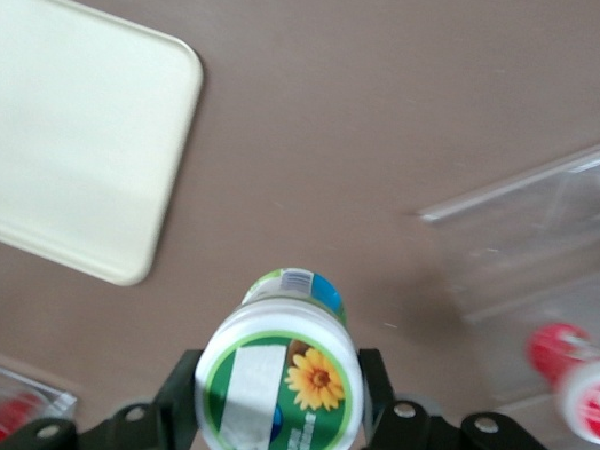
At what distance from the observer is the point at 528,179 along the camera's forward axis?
427mm

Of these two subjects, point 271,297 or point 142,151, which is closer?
point 271,297

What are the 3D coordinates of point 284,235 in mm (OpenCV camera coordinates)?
(-16, 11, 467)

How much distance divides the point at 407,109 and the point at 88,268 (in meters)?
0.39

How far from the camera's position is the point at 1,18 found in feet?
1.51

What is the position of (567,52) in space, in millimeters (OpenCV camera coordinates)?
(252, -163, 401)

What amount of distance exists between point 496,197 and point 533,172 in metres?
0.04

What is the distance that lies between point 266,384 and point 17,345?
1.717ft

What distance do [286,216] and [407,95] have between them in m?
0.17

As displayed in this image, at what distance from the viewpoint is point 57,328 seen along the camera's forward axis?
0.52m

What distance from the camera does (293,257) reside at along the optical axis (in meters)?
0.47

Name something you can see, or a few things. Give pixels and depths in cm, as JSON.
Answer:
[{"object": "red gum", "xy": [594, 391], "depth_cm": 28.2}, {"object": "green gum", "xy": [279, 393], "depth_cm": 13.2}]

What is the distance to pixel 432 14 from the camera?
1.343ft

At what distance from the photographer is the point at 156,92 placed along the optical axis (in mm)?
454

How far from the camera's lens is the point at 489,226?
440 millimetres

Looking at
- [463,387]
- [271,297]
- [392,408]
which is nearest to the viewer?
[392,408]

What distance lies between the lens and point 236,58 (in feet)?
1.44

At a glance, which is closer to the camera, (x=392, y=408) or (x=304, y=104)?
(x=392, y=408)
